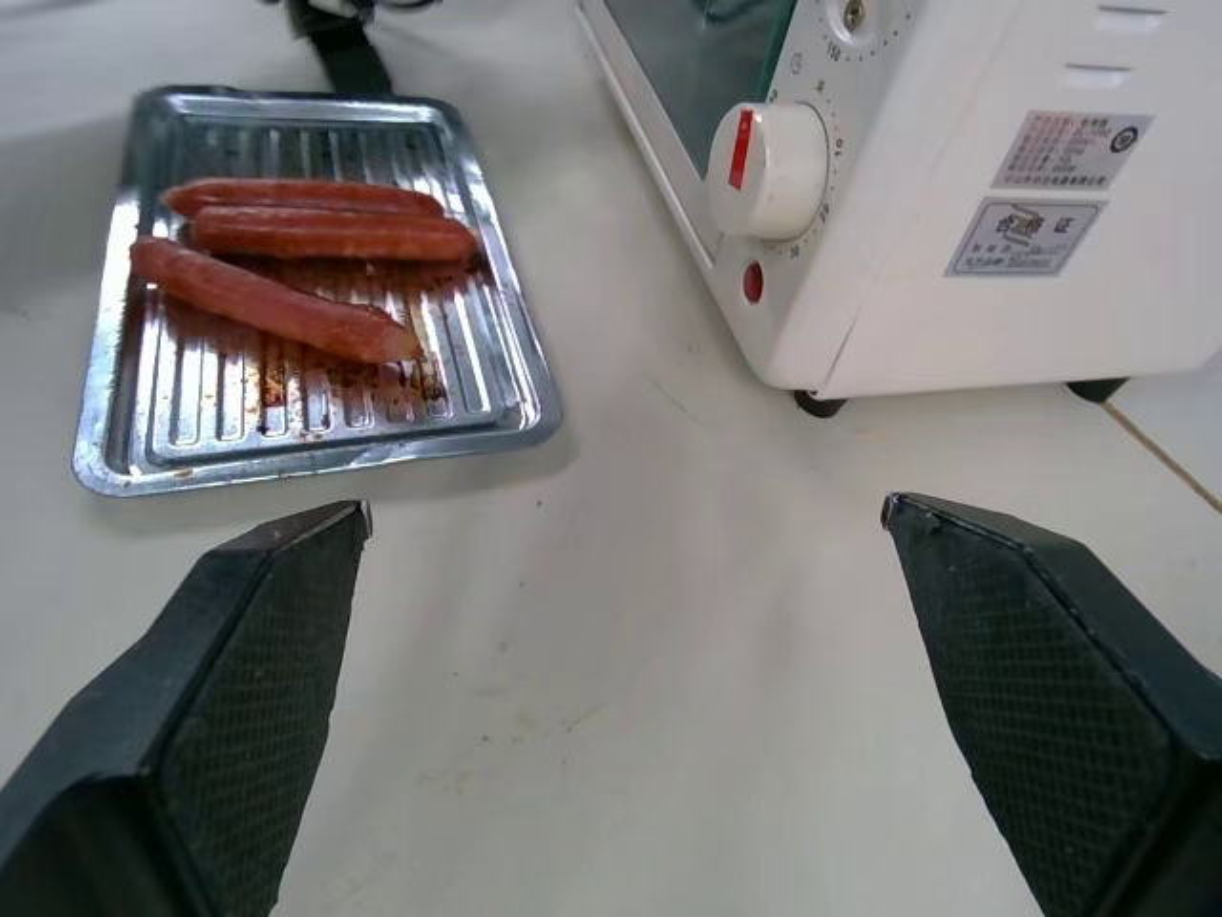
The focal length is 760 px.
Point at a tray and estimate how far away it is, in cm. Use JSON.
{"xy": [197, 400], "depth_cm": 23.1}
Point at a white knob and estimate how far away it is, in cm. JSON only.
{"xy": [766, 182], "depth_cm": 20.8}
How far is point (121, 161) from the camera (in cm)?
31.8
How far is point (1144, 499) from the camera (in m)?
0.270
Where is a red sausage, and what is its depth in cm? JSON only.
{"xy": [354, 333], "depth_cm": 23.7}
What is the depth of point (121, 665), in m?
0.062
